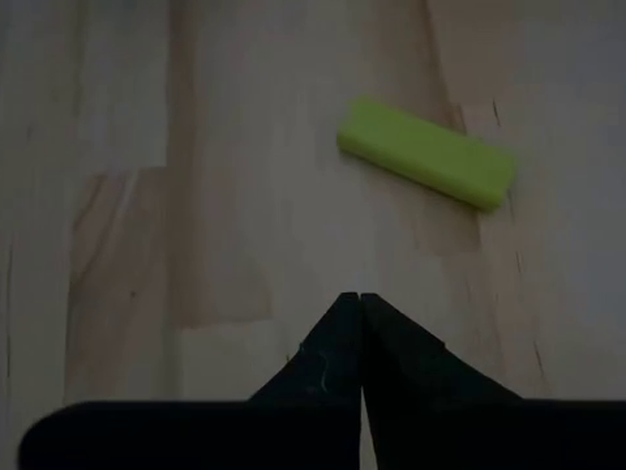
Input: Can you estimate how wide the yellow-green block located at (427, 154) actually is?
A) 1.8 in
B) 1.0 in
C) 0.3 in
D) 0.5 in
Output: B
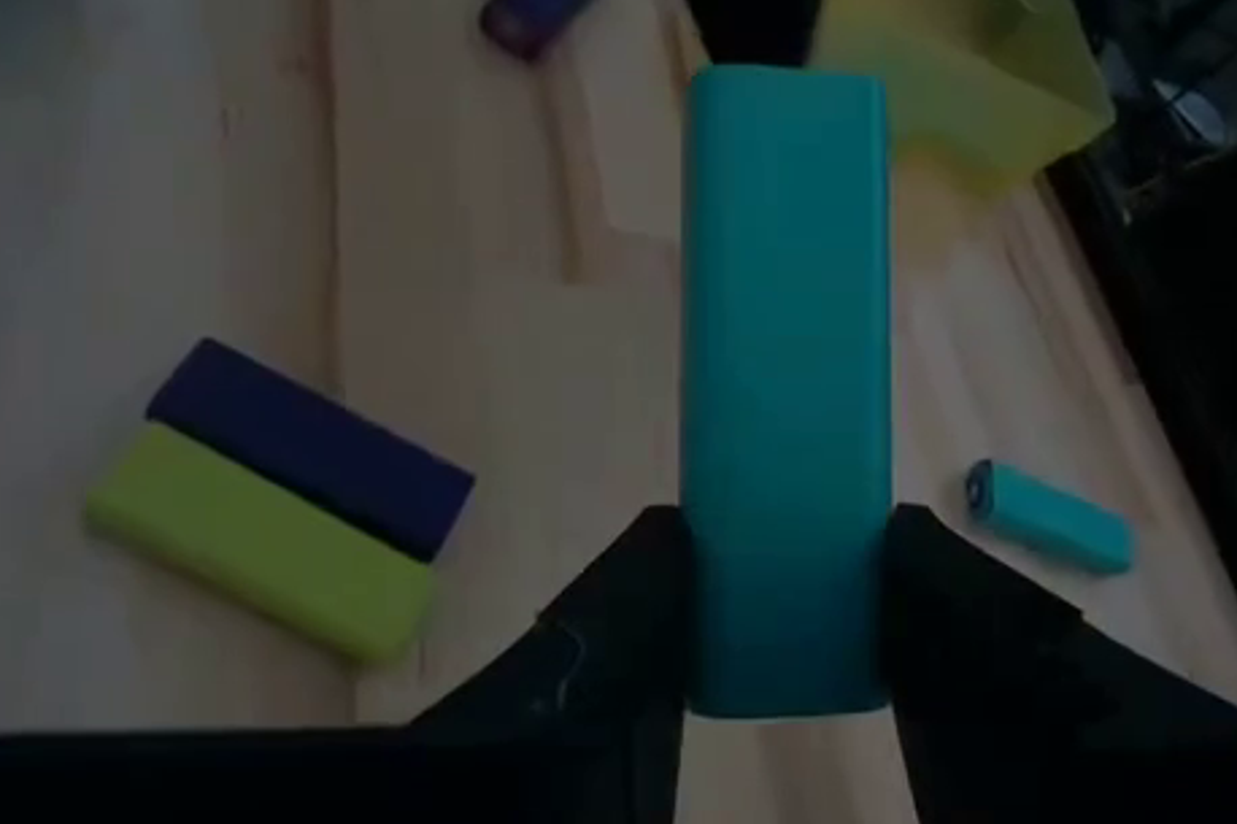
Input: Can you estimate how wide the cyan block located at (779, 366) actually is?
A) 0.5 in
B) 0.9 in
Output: B
